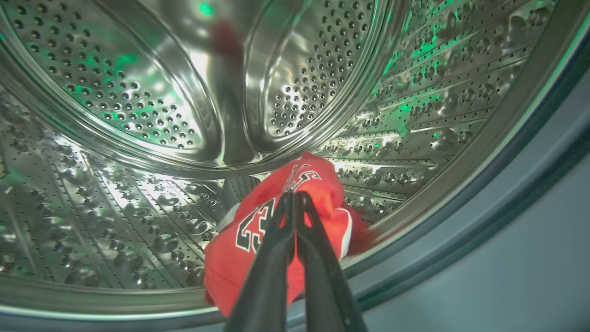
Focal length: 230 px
When the spot at column 137, row 299 and the spot at column 416, row 159 are compared by distance to the camera, the closer is the spot at column 137, row 299.
The range from the camera to the spot at column 265, row 149 is 38.8cm.
The spot at column 413, row 162 sits 26.7cm from the camera.
In this image, the depth of the spot at column 137, row 318 is roughly 16.7cm.
The estimated depth of the spot at column 115, row 315 from the camera is 16.6cm.
distance from the spot at column 137, row 318 to the spot at column 73, row 318 is roughly 4.3cm
